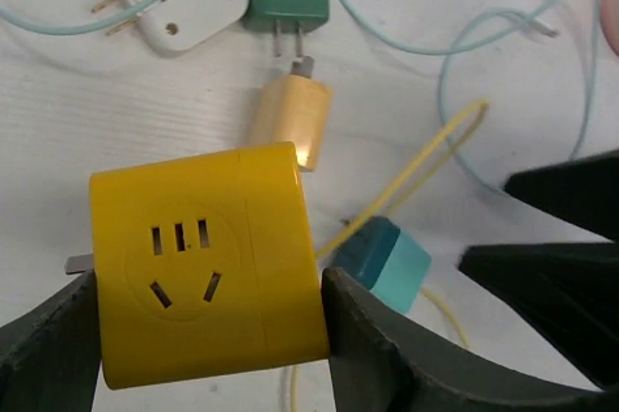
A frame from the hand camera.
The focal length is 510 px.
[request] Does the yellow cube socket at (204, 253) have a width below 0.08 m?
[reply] Yes
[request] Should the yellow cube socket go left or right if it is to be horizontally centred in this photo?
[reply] right
